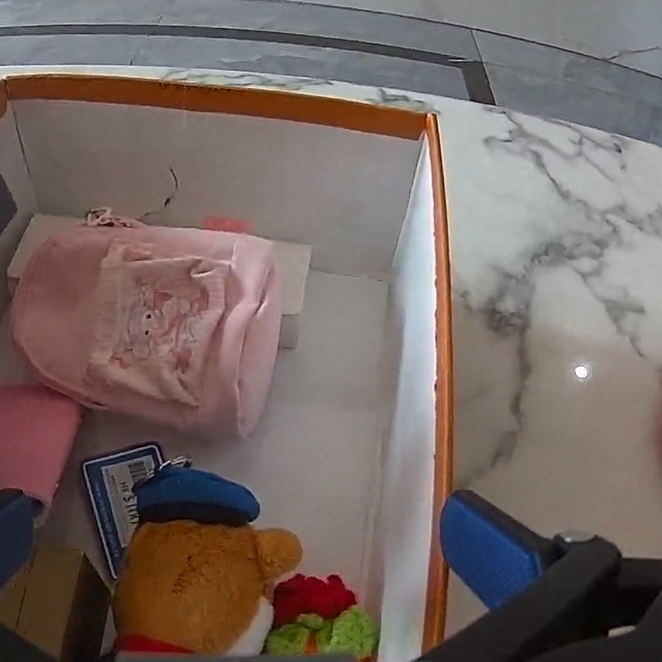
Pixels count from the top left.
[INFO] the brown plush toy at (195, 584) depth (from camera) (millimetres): 197
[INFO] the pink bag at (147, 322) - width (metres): 0.083
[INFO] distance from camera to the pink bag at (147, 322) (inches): 10.7
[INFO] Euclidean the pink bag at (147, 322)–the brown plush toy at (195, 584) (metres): 0.117
